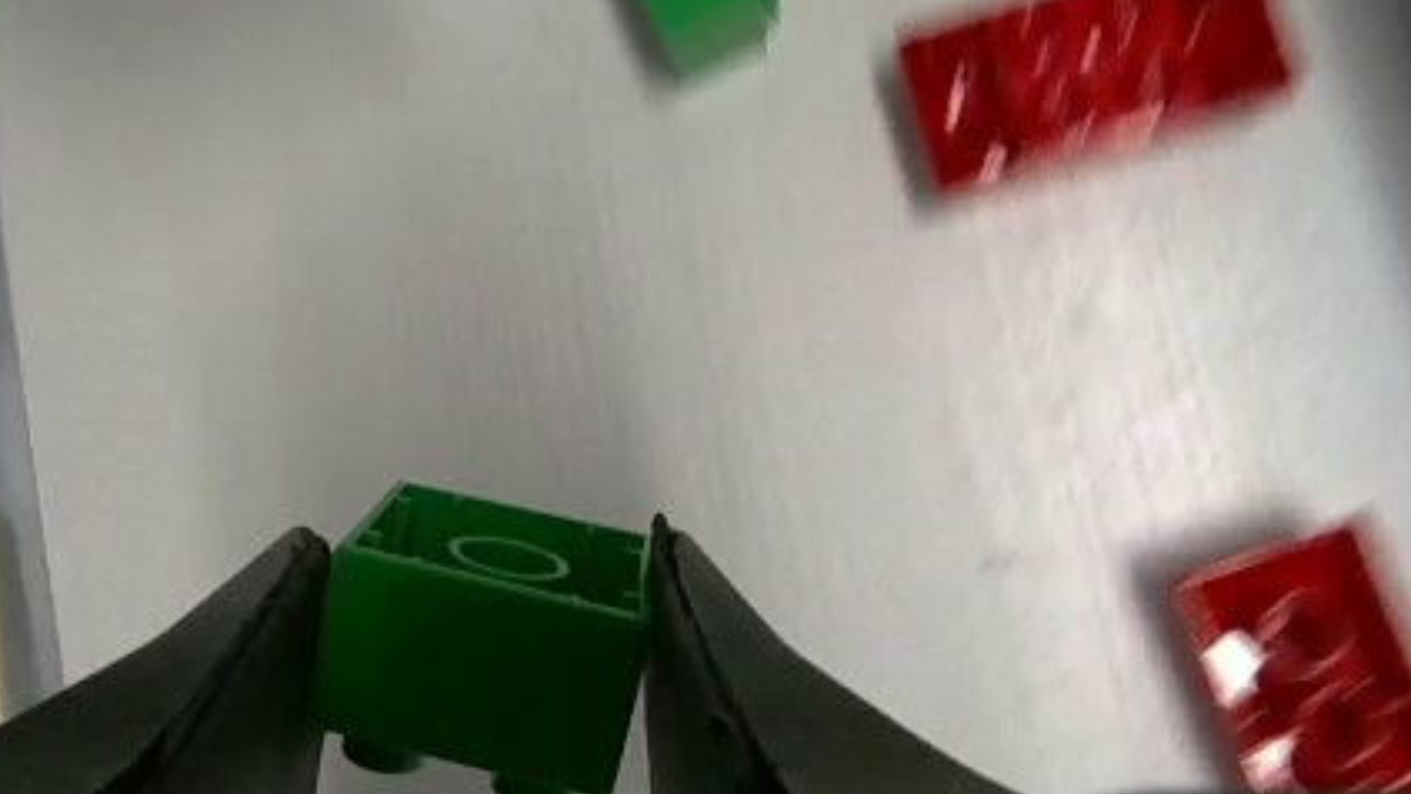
| the dark green lego at [482, 625] width, estimated | 31 mm. |
| the dark green lego at [482, 625] → the long red lego at [1112, 61] length | 170 mm. |
| the long red lego at [1112, 61]/the dark green lego at [482, 625] closer to camera | The dark green lego. |
